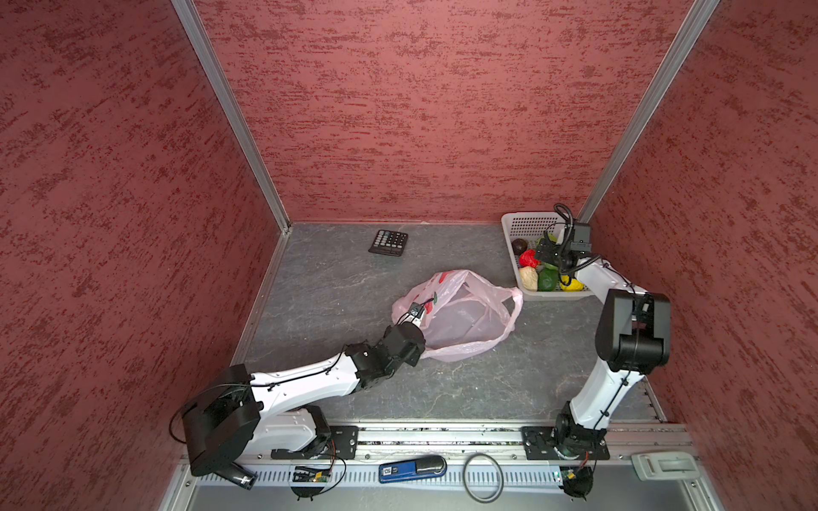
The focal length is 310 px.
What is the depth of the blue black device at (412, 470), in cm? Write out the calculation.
Edge pixels: (378, 475), (447, 464)
Actual span ≈ 15.5 cm
Apparent span = sqrt((447 - 378)^2 + (475 - 464)^2) = 70 px
Distance from the camera = focal length * actual span / apparent span = 310 * 15.5 / 70 = 68.6 cm
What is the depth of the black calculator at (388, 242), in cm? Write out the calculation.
Edge pixels: (372, 240), (405, 244)
Actual span ≈ 12.6 cm
Apparent span = sqrt((405 - 372)^2 + (244 - 240)^2) = 33 px
Distance from the camera = focal length * actual span / apparent span = 310 * 12.6 / 33 = 118.4 cm
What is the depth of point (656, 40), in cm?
78.9
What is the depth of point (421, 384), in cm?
84.7
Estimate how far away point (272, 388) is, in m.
0.459
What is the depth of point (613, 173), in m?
1.070
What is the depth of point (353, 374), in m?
0.556
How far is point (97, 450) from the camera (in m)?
0.539
